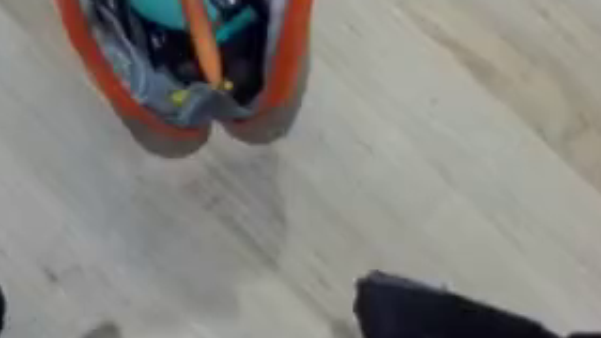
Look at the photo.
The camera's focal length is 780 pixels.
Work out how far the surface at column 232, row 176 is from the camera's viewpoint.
37.4cm

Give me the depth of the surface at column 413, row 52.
39.9cm

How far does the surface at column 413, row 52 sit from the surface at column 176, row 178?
13.0cm

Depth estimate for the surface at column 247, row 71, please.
35.3cm

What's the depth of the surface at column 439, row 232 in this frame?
38.3cm

